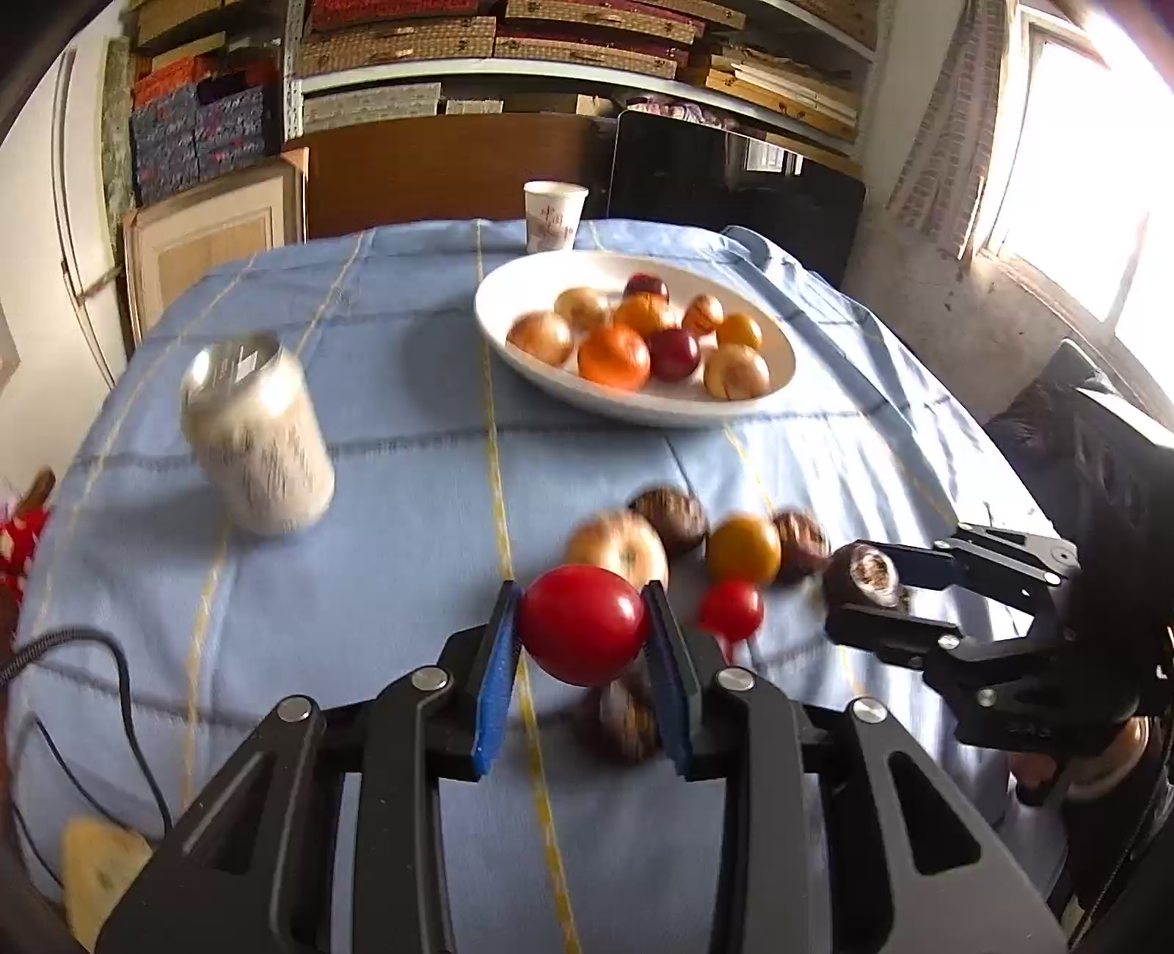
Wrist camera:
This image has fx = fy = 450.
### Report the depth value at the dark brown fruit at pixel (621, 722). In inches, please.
about 5.7 in

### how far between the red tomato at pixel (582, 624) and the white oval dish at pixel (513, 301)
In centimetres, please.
about 30.7 cm

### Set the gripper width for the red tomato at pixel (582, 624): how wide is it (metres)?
about 0.032 m

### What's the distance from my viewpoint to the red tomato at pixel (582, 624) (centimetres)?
about 10.1 cm

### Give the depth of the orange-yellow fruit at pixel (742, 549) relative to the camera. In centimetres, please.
about 19.5 cm

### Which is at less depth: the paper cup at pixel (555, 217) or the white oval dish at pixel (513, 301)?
the white oval dish

